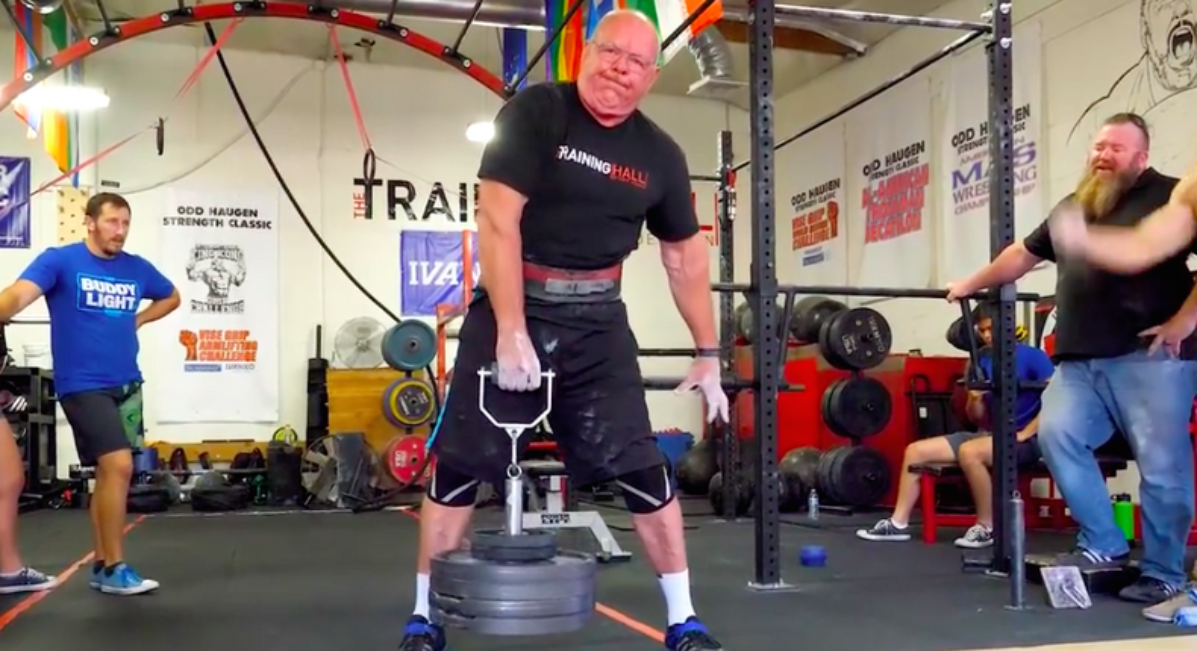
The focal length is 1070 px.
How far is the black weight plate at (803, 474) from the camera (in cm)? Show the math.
Edges: (803, 446), (791, 510)
True size ≈ 37.3 cm
Apparent size = √((803 - 791)² + (510 - 446)²) = 65 px
Distance = focal length · true size / apparent size = 1070 · 37.3 / 65 = 614.0 cm
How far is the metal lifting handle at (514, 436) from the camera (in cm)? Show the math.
Edges: (482, 368), (512, 536)
True size ≈ 29.6 cm
Apparent size = √((512 - 482)² + (536 - 368)²) = 171 px
Distance = focal length · true size / apparent size = 1070 · 29.6 / 171 = 185.2 cm
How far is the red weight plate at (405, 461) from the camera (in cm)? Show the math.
Edges: (405, 434), (405, 484)
True size ≈ 34.9 cm
Apparent size = 484 - 434 = 50 px
Distance = focal length · true size / apparent size = 1070 · 34.9 / 50 = 746.9 cm
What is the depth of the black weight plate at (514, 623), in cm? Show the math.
Edges: (438, 623), (587, 622)
True size ≈ 23.4 cm
Apparent size = √((587 - 438)² + (623 - 622)²) = 149 px
Distance = focal length · true size / apparent size = 1070 · 23.4 / 149 = 168.0 cm
